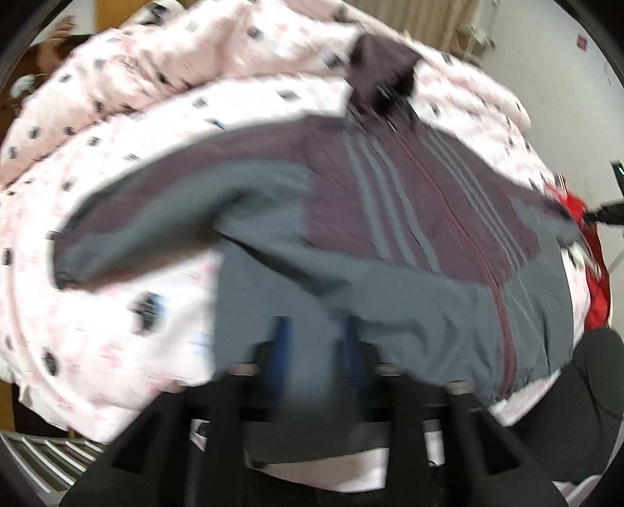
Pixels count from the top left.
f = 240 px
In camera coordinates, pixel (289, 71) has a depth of 33 centimeters.
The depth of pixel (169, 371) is 12 centimeters.
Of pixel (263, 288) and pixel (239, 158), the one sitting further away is pixel (239, 158).
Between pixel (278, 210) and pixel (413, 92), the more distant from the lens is pixel (413, 92).
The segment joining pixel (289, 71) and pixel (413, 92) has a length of 23 centimeters.
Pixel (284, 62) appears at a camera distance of 32 centimeters.
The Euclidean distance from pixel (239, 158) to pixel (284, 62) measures 30 centimeters.
